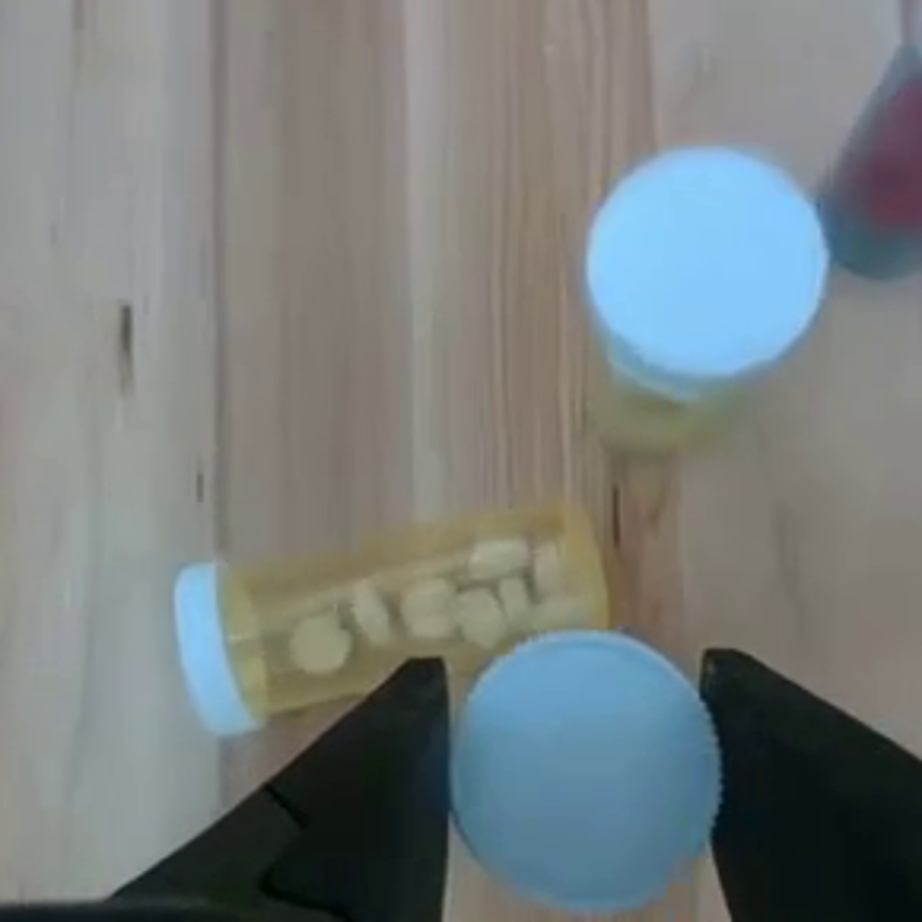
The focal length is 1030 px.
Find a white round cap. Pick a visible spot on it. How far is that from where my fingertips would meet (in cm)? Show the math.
Where the fingertips would meet: at (569, 705), depth: about 11.0 cm
White round cap: at (586, 739), depth: about 9.6 cm
Forward = object depth - fingertip depth = 9.6 - 11.0 = -1.4 cm
Right of the fingertips: about 0.0 cm
Down from the fingertips: about 0.1 cm
Distance = sqrt(forward^2 + right^2 + down^2) = sqrt((-1.4)^2 + 0.0^2 + 0.1^2) = 1.4 cm
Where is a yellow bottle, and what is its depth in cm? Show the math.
Pixel: (297, 631)
Edge pixels: (183, 654), (606, 582)
Size in pixels = sqrt((606 - 183)^2 + (654 - 582)^2) = 429 px
Real size: about 6.4 cm
Distance from the camera = focal length * real size / size in pixels = 1030 * 6.4 / 429 = 15.4 cm
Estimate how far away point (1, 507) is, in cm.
17.8
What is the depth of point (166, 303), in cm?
18.1
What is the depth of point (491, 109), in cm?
18.1
